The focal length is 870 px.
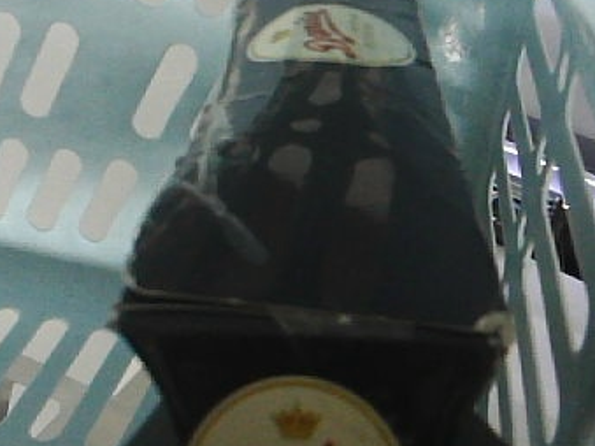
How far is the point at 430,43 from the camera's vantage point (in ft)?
0.835

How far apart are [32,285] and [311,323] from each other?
0.760ft

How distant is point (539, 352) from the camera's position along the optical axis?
0.157 m

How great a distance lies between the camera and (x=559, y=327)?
15.0cm

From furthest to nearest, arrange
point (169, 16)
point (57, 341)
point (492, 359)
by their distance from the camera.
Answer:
point (57, 341) → point (169, 16) → point (492, 359)

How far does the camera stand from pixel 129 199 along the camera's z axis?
0.920 feet

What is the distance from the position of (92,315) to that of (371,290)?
0.219 m

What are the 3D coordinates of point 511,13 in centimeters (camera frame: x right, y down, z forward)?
(6.0, -5.8, 23.7)

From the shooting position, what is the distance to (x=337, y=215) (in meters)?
0.095

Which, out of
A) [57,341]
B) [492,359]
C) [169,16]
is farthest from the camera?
[57,341]

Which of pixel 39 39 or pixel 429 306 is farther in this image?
pixel 39 39

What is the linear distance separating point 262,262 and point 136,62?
183 mm

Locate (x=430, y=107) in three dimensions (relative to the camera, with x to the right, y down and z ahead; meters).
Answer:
(0.019, -0.016, 0.122)

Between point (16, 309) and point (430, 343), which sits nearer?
point (430, 343)

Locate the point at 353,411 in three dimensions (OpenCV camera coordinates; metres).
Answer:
(0.005, 0.018, 0.083)

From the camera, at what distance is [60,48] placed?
0.260 metres

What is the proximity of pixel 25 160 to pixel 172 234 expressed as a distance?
0.207m

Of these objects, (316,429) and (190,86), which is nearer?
(316,429)

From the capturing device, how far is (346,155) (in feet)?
0.344

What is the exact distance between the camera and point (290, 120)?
113 millimetres

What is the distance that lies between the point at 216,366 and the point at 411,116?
0.049 m

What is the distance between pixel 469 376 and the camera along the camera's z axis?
9.1cm

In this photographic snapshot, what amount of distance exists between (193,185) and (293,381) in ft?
0.098
